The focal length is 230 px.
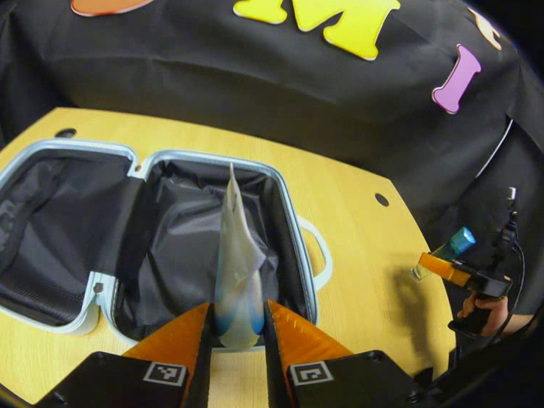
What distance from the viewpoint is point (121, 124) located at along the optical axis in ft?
1.41

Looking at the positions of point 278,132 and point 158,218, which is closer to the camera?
point 158,218

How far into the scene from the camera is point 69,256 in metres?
0.16

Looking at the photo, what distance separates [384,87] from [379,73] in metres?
0.05

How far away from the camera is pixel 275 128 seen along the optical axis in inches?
21.46

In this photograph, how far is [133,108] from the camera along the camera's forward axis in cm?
43.8

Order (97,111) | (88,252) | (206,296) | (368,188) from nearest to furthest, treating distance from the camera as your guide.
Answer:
1. (88,252)
2. (206,296)
3. (97,111)
4. (368,188)

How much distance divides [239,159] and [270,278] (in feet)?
0.71

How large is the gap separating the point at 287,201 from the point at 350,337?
0.818 feet

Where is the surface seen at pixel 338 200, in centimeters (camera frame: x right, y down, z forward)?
(15.4, -0.9, 50.9)

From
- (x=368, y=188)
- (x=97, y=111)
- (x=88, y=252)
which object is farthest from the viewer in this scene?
(x=368, y=188)

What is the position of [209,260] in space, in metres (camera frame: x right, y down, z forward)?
(-0.079, 0.084, 0.279)

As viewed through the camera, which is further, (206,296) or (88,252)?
(206,296)

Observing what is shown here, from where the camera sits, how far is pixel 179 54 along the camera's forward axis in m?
0.36

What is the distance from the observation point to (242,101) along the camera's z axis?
1.557 ft

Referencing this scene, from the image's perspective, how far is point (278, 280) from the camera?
0.934ft

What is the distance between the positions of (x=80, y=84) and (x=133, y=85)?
0.537 ft

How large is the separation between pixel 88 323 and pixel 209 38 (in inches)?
22.13

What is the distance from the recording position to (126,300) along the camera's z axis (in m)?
0.18

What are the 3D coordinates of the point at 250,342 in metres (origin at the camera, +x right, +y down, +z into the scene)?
(-0.010, 0.096, 0.116)

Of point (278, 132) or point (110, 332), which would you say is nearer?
point (110, 332)

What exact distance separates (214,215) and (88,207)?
18.5 cm

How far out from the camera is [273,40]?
14.21 inches
